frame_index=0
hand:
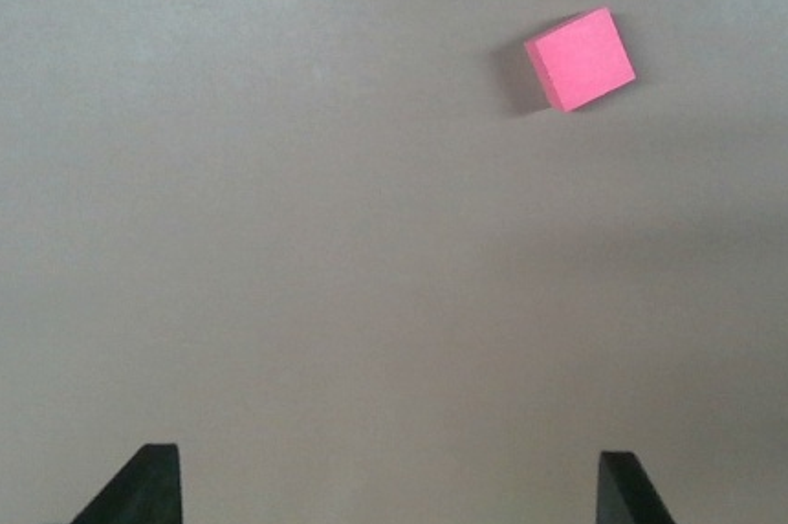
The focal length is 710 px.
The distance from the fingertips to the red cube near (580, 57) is 17 inches.
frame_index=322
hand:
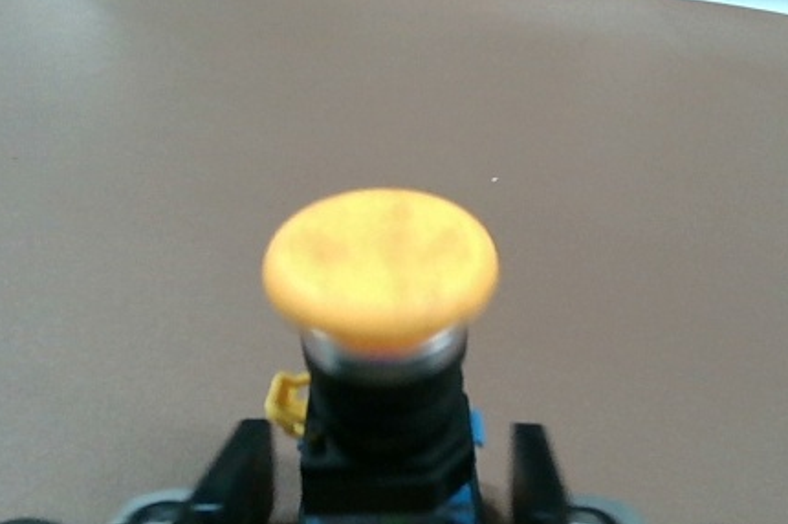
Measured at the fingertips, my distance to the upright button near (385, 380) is 3 inches.
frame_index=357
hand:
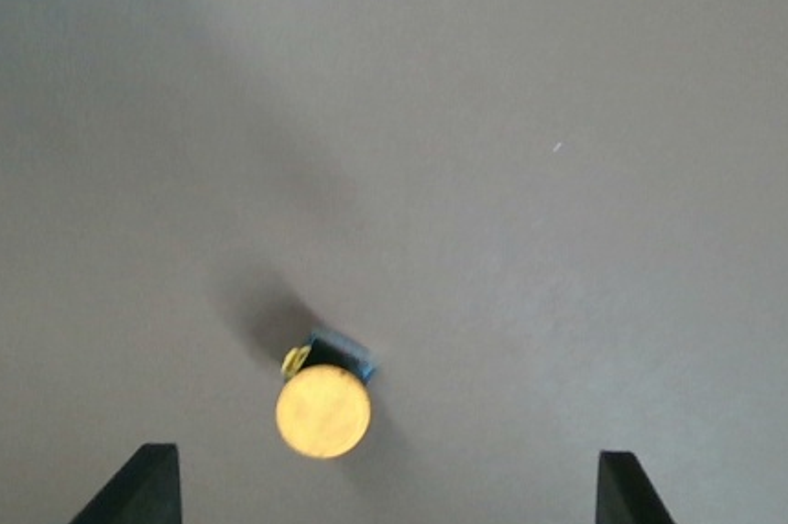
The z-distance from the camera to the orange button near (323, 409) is 11 inches.
